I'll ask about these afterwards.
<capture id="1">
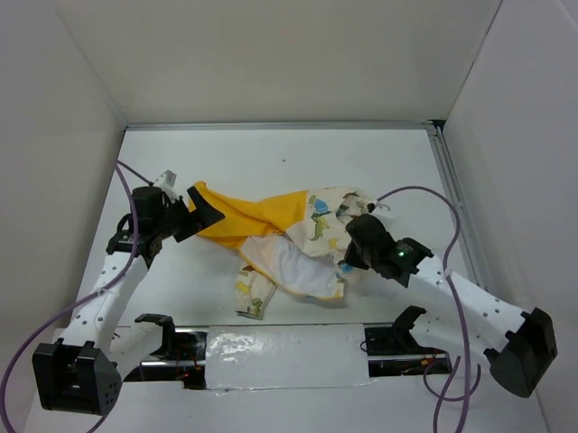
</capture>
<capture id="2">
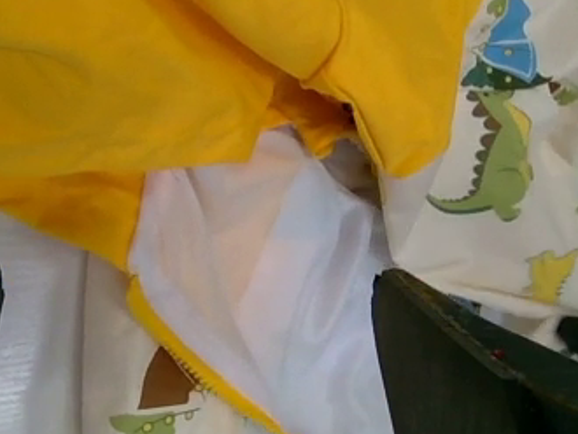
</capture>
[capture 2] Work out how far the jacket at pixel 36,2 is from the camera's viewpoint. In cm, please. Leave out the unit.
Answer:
21.9
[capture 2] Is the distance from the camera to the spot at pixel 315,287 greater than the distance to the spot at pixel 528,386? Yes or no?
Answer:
yes
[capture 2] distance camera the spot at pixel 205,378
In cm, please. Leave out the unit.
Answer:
32.3
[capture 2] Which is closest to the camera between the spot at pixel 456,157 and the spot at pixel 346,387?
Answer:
spot at pixel 456,157
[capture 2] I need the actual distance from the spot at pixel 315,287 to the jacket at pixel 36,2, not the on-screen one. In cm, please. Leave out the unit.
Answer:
23.7
